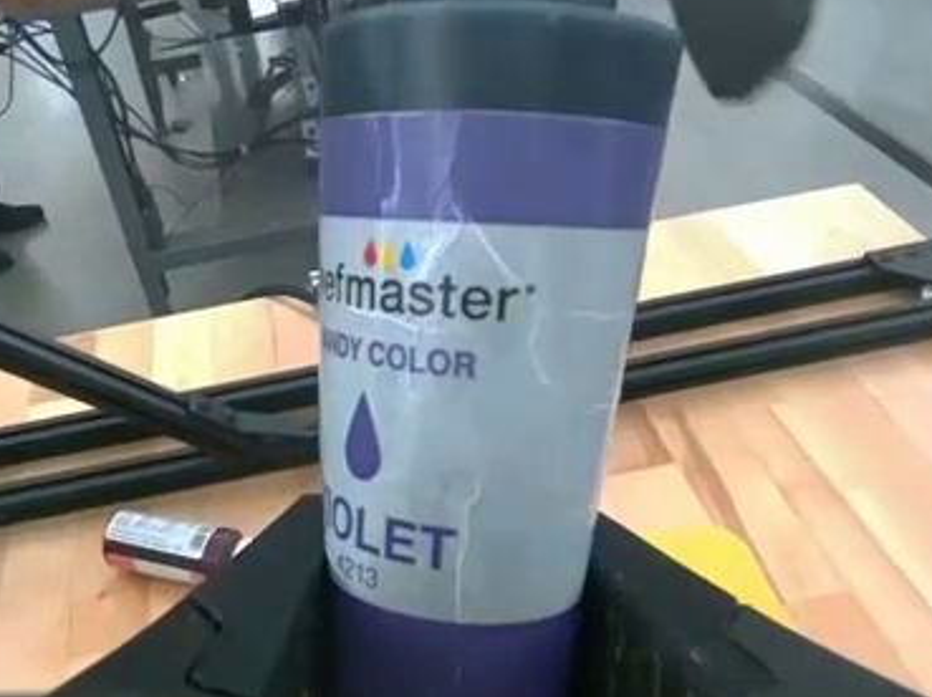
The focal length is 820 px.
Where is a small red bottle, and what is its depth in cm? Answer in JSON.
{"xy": [167, 541], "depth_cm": 46.7}
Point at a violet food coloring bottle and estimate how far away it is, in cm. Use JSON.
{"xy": [483, 390], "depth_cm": 7.3}
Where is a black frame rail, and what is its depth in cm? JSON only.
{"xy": [64, 390], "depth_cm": 47.0}
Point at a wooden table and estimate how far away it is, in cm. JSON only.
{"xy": [870, 468], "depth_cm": 48.6}
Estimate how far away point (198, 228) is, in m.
1.942
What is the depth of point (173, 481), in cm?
53.2
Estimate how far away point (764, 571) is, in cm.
44.7
